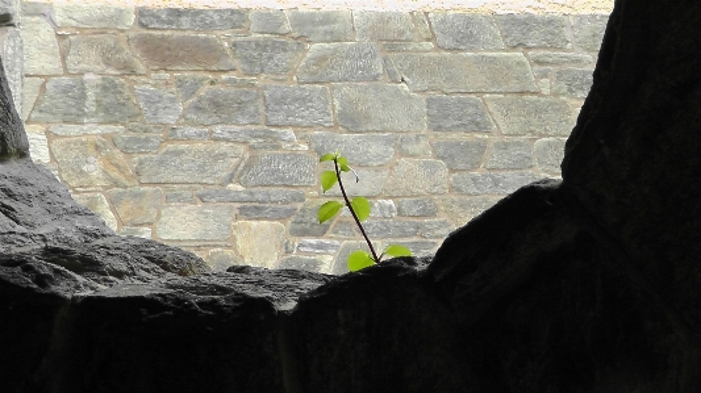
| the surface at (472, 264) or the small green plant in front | surface at (472, 264) |
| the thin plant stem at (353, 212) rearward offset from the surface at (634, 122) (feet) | 2.4 |
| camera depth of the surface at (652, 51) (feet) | 5.7 |
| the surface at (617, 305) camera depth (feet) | 5.9 |
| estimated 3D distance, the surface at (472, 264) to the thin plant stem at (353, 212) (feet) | 2.1 |
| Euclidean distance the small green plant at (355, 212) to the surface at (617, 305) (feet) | 2.5 |
